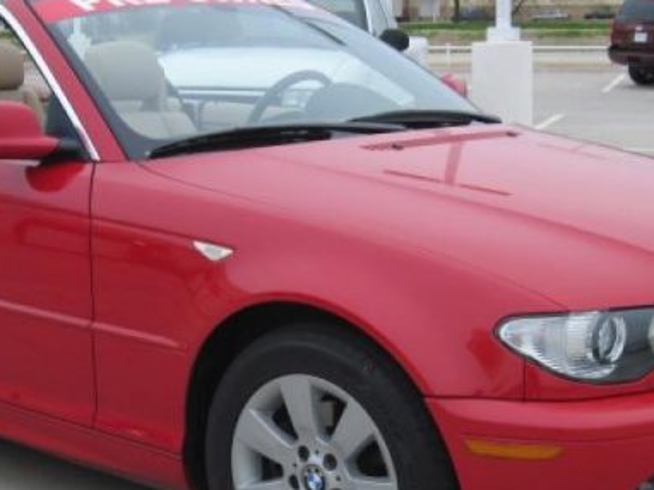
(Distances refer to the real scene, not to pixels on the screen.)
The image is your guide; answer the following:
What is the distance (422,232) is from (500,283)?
0.87 ft

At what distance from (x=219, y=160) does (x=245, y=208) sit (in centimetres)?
33

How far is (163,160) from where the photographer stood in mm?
3823

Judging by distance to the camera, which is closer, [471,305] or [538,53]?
[471,305]

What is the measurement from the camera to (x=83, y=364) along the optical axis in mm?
3819

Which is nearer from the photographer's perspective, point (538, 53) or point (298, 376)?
point (298, 376)

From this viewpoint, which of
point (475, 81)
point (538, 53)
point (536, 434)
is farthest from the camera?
point (538, 53)

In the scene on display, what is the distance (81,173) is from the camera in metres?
3.86

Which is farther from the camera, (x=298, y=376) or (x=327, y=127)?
(x=327, y=127)

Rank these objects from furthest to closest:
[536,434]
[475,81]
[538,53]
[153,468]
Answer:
1. [538,53]
2. [475,81]
3. [153,468]
4. [536,434]

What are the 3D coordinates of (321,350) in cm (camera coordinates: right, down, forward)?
(-1, 25, 327)

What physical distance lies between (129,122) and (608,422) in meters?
1.69

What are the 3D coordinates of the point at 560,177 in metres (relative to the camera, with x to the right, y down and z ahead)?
(0.65, -0.19, 3.86)

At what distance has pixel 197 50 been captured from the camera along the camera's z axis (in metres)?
4.33

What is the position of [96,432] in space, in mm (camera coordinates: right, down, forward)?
(-649, 528, 3845)

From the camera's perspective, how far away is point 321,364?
3.28m

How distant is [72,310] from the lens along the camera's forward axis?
382 centimetres

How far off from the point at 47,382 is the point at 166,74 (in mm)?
994

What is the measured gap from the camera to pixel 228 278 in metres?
3.45

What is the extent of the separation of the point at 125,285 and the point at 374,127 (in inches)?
39.4

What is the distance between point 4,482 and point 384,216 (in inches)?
72.2

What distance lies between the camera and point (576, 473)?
3017 mm

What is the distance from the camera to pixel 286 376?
336cm
